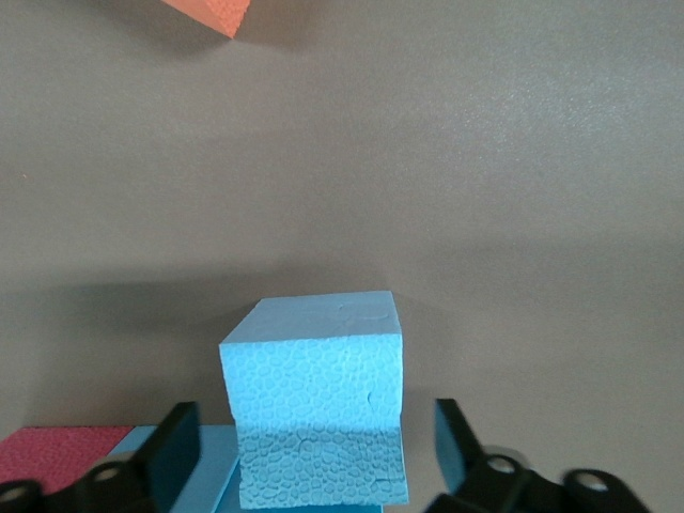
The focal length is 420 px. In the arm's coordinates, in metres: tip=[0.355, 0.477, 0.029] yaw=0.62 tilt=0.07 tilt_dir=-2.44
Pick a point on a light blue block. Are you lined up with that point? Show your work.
Light blue block: pixel (314, 379)
Going straight down, the gripper lands at: (317, 408)
Offset right in the image ≈ 0.004 m
Offset up in the image ≈ 0.027 m
Image right, in the arm's axes = (cos(yaw), sin(yaw)) = (cos(0.62), sin(0.62)) = (0.814, 0.581)
Image up, in the arm's axes = (-sin(yaw), cos(yaw)) = (-0.581, 0.814)
Move = offset right × image right + offset up × image up = 0.004 × (0.814, 0.581) + 0.027 × (-0.581, 0.814) = (-0.012, 0.024) m
New position = tip + move = (0.355, 0.477) + (-0.012, 0.024) = (0.343, 0.501) m
Length of the move = √((-0.012)² + 0.024²) = 0.027 m
Lined up (within 0.02 m)? 0.027 ≥ 0.02, so no
